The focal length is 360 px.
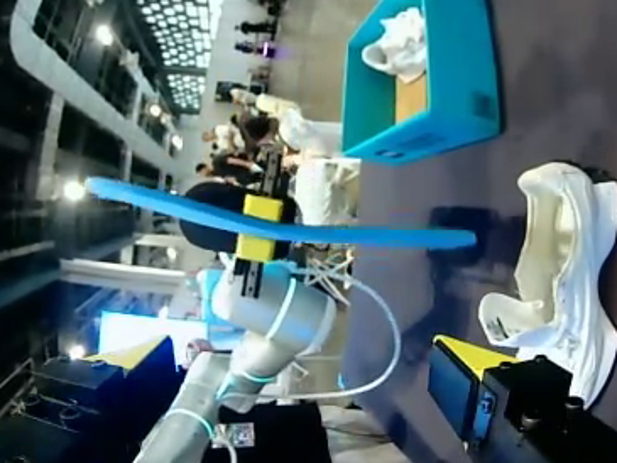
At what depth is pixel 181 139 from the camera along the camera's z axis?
7.28m

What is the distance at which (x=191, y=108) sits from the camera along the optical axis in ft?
24.23

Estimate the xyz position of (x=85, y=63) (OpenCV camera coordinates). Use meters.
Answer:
(-4.431, -3.274, 5.452)

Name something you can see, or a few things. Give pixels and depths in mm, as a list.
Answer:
- teal box [472,53]: 464 mm

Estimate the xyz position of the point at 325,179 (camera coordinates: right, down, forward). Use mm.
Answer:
(90, -273, 1870)

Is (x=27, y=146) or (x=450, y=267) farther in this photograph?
(x=27, y=146)

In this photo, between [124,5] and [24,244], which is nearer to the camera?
[24,244]

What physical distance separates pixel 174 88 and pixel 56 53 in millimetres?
3061

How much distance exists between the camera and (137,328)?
1.82 metres

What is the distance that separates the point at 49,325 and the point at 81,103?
4378 mm

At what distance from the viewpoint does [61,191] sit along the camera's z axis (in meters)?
5.59

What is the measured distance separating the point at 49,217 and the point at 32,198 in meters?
0.58

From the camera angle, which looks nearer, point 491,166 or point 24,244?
point 491,166

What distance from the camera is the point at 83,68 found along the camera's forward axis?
17.865 feet

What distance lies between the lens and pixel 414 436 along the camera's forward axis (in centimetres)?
63.0

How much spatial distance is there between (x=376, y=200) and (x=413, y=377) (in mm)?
470

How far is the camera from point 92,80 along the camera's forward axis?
5832 mm

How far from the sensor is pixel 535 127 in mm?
411
